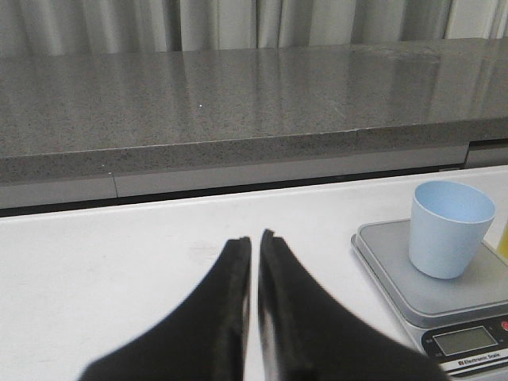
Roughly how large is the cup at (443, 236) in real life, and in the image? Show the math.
Actual size ≈ 10.2 cm
Endpoints: (430, 276), (461, 183)
Size in the image = sqrt((461 - 430)^2 + (276 - 183)^2) = 98 px
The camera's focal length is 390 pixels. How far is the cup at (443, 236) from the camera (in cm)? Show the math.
Depth = focal length * actual size / size in the image = 390 * 10.2 / 98 = 40.6 cm
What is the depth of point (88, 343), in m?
0.386
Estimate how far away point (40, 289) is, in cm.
44.8
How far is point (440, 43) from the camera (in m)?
1.183
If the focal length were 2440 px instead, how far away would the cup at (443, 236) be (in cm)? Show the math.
Depth = focal length * actual size / size in the image = 2440 * 10.2 / 98 = 254.0 cm
